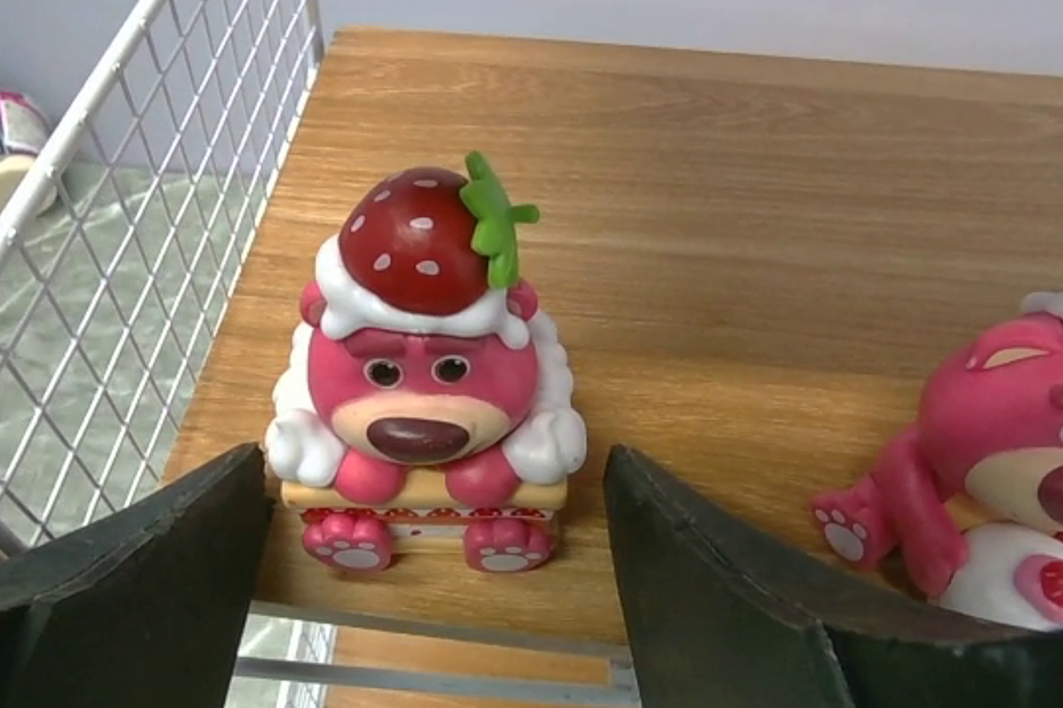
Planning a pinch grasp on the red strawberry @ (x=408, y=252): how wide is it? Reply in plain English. To grasp the red strawberry @ (x=408, y=252), the gripper must open about 1.8 cm.
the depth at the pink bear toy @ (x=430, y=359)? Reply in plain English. The distance from the camera to the pink bear toy @ (x=430, y=359) is 10.9 cm.
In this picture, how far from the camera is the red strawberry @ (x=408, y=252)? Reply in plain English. The depth of the red strawberry @ (x=408, y=252) is 9.8 cm.
